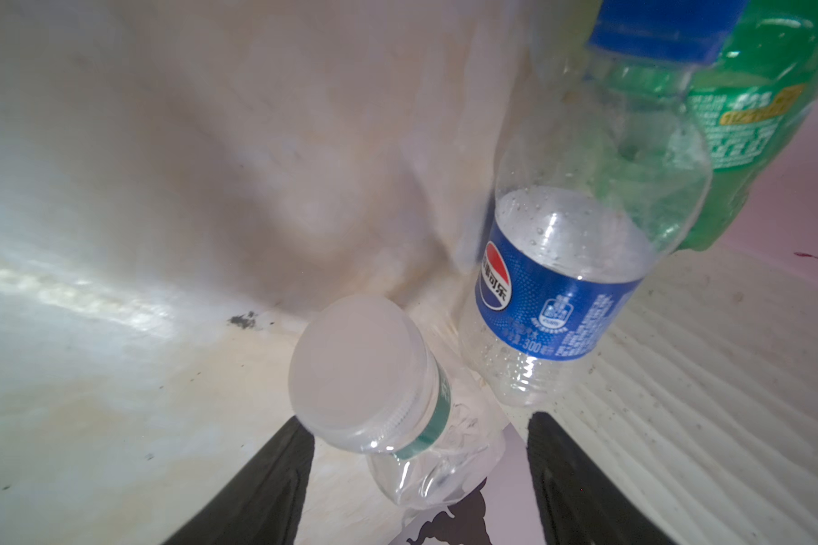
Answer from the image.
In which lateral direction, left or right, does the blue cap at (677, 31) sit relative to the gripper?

Right.

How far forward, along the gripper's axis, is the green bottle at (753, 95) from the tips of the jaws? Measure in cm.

3.8 centimeters.

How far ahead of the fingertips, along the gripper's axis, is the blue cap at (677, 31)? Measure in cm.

2.2 centimeters.

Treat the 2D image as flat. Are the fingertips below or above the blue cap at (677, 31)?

Below.

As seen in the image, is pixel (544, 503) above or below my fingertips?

Below.

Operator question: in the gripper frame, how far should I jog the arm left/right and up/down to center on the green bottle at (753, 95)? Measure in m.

Right: 0.101 meters, up: 0.088 meters.

